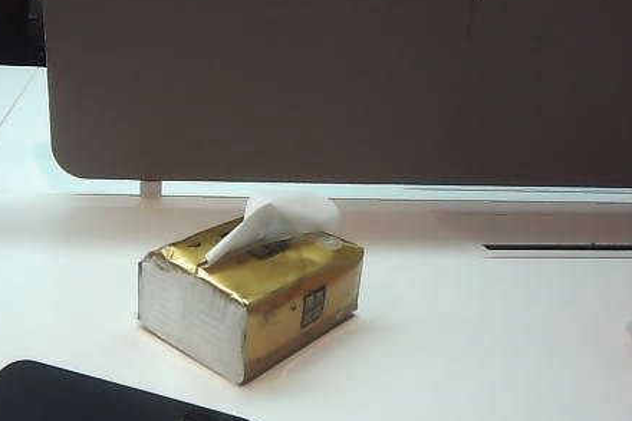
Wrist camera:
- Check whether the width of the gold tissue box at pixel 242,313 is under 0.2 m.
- Yes.
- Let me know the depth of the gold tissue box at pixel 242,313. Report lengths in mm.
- The depth is 389 mm.
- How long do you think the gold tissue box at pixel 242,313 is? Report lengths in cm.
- 15.3 cm or so.
